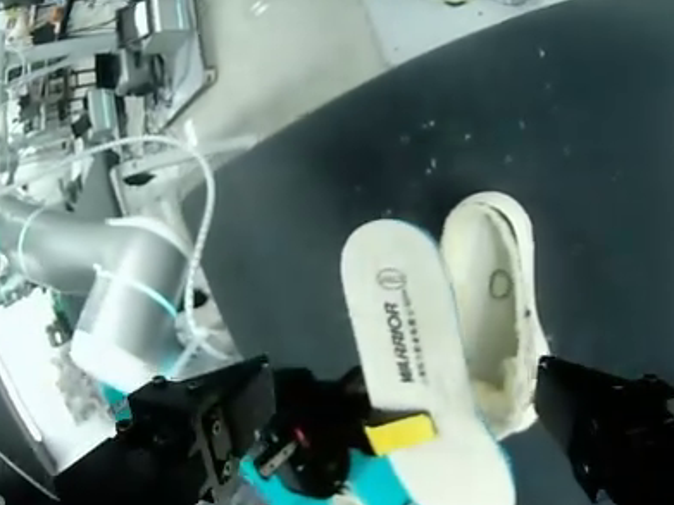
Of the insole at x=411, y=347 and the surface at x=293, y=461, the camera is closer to the insole at x=411, y=347.
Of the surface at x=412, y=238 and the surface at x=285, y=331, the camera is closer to the surface at x=412, y=238.
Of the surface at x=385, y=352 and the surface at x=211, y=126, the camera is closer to the surface at x=385, y=352.
